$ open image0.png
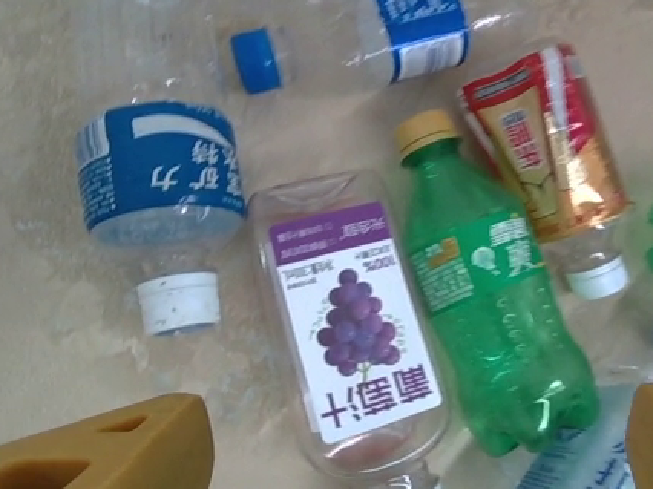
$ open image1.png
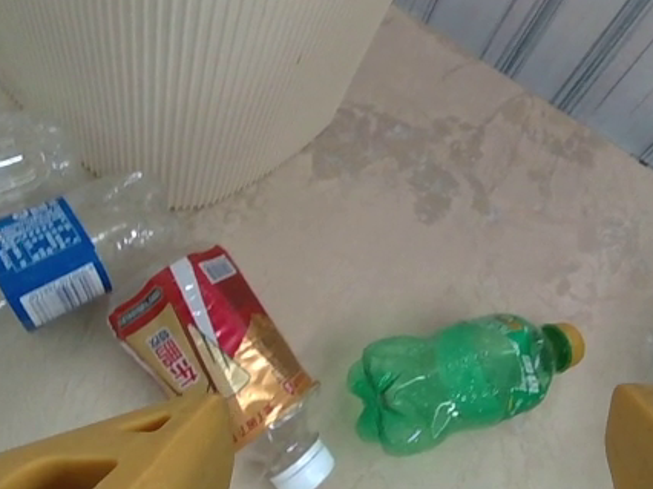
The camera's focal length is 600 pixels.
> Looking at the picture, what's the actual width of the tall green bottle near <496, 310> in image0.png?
2.2 inches.
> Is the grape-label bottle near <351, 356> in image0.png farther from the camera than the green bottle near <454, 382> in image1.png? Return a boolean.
False
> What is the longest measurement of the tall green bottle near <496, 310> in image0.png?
6.2 inches.
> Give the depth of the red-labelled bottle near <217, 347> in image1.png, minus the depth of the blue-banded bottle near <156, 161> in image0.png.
1.8 inches.
